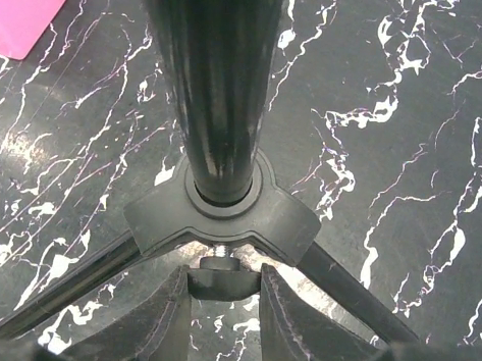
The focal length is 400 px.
To get the tripod leg @ [318, 266] to the pole @ [214, 19], which way does it have to go in the frame: down or up? up
to bring the pole @ [214, 19] to the tripod leg @ [318, 266], closer to camera or farther from camera? farther
Along the horizontal axis of the image, is the pole @ [214, 19] left or right of the tripod leg @ [318, 266]? left
